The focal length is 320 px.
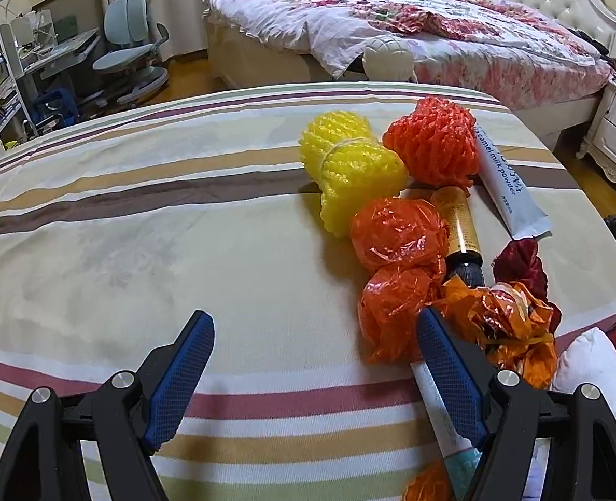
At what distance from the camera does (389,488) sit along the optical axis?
0.099 m

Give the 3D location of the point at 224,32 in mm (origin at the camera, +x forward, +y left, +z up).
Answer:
(1370, 458, 1156)

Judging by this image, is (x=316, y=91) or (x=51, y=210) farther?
(x=316, y=91)

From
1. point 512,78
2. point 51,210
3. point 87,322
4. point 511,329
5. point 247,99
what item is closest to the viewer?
point 511,329

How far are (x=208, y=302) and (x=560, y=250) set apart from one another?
0.748ft

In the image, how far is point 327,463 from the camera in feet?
0.354

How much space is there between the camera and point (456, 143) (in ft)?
0.494

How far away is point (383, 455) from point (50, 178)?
0.357 m

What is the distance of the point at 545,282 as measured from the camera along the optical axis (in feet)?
0.435

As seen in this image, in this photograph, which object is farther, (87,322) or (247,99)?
(247,99)

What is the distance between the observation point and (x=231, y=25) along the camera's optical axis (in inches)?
37.44

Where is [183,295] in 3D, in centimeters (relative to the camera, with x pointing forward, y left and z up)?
(15.9, 6.6, -2.5)

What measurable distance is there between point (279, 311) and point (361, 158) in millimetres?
86

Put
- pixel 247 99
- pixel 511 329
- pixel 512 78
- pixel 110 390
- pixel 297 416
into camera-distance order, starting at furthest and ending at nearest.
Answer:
1. pixel 512 78
2. pixel 247 99
3. pixel 297 416
4. pixel 511 329
5. pixel 110 390

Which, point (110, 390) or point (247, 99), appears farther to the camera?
point (247, 99)

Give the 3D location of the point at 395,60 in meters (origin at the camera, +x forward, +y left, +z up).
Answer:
(0.451, -0.146, 0.317)

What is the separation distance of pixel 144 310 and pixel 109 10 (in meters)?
2.513

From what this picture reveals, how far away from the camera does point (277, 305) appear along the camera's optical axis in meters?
0.155

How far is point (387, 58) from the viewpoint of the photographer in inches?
17.72

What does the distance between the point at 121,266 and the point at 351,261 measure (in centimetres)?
13.9

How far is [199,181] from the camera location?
21.8 centimetres

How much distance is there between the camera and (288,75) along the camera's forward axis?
2.770ft

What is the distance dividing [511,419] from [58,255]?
260mm
